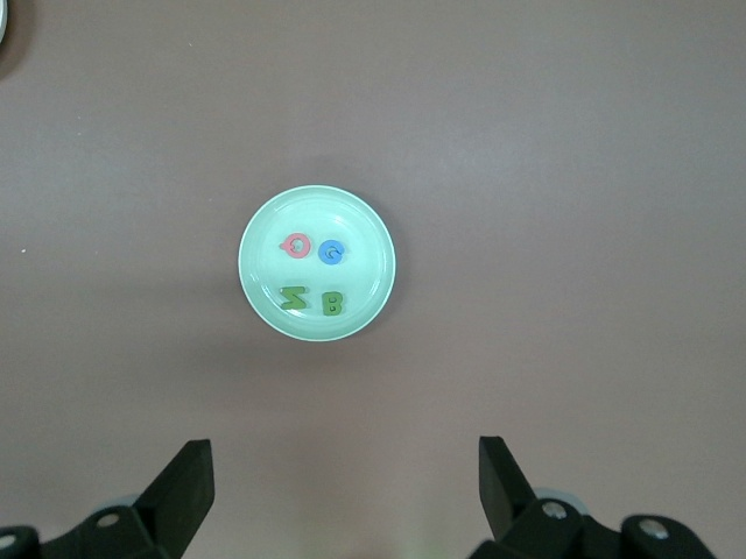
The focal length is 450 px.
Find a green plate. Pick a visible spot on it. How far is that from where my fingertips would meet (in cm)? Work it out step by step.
Where the fingertips would meet: at (346, 445), depth ≈ 16.4 cm
Green plate: at (317, 259), depth ≈ 58.8 cm
Ahead = object depth - fingertip depth = 58.8 - 16.4 = 42.4 cm
Right of the fingertips ≈ -6.5 cm
Down from the fingertips ≈ -8.9 cm
Distance = √(ahead² + right² + down²) = √(42.4² + (-6.5)² + (-8.9)²) = 43.8 cm
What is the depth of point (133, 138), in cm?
57.5
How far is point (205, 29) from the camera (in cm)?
55.3
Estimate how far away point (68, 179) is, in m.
0.585
